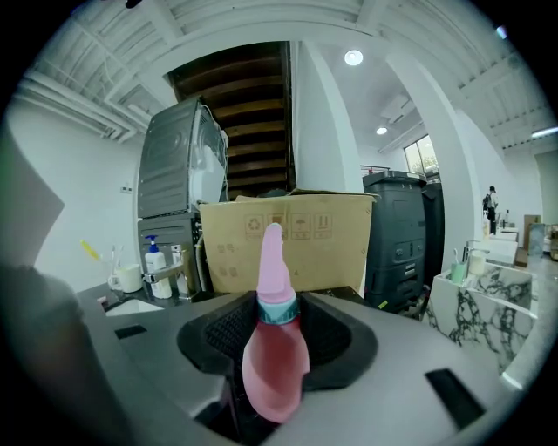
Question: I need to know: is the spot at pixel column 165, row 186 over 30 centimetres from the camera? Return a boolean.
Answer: True

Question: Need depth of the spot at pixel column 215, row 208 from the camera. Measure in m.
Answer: About 0.346 metres.

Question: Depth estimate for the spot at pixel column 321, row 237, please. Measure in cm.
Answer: About 34.5 centimetres.

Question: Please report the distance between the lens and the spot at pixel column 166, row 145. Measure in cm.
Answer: About 61.9 centimetres.

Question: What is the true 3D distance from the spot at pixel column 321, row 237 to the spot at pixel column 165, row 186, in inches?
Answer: About 34.4 inches.

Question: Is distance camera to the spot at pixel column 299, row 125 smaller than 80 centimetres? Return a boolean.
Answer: False

